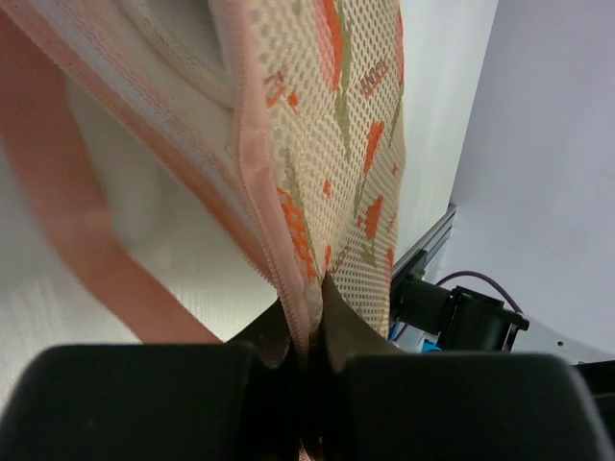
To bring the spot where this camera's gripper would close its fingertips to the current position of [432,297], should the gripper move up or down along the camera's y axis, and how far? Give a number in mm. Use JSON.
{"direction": "down", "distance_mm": 64}

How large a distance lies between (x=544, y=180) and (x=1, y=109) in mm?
726

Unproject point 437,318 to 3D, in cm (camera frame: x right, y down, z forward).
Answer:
(15.5, 10.7, 46.7)

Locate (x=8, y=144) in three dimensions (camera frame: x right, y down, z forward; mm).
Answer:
(-82, -24, 101)

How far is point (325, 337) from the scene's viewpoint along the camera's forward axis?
0.084 m

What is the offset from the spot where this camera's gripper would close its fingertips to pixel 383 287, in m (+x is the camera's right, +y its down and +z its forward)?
(0.037, 0.009, 0.038)

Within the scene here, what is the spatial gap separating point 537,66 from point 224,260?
0.628 meters

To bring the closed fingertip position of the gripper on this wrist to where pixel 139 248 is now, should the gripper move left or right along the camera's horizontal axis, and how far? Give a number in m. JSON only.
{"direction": "left", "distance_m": 0.066}

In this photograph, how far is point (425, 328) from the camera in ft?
1.584

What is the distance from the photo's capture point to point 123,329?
152mm

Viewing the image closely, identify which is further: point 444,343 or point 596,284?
point 596,284

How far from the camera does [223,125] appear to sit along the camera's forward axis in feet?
0.304

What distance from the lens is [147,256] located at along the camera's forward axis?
15.1 centimetres

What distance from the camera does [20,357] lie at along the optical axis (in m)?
0.121

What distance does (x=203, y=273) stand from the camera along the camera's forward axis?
182 mm

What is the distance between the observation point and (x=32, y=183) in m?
0.108

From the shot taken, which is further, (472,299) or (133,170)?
(472,299)

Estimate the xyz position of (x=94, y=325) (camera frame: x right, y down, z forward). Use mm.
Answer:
(-82, 35, 140)

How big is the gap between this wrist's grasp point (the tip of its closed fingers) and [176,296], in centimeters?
6.5

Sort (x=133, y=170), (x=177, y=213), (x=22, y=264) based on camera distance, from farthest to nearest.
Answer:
(x=177, y=213), (x=133, y=170), (x=22, y=264)

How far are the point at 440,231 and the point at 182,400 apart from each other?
0.688m

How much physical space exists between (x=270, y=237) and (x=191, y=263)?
96mm

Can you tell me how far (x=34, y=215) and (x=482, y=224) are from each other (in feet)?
2.419

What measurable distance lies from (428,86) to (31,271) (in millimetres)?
375

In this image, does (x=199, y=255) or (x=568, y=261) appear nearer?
(x=199, y=255)

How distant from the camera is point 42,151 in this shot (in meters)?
0.108

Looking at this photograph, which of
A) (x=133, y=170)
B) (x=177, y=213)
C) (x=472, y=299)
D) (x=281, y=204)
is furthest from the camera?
(x=472, y=299)
